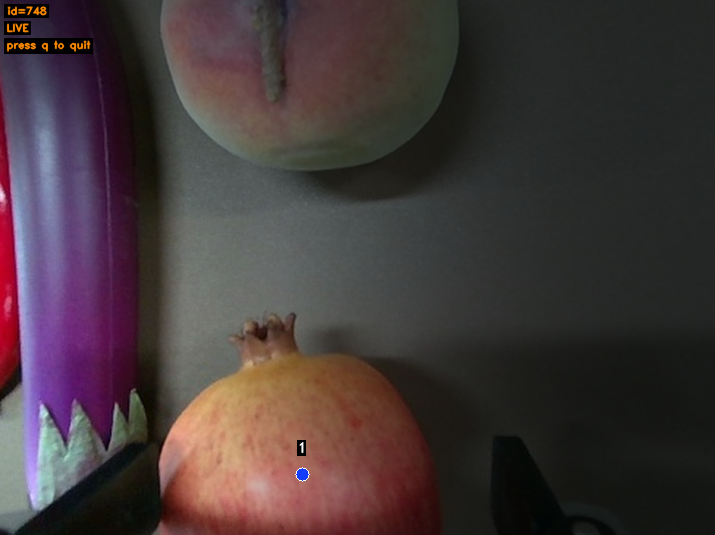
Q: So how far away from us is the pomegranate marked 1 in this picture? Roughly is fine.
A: 13 cm.
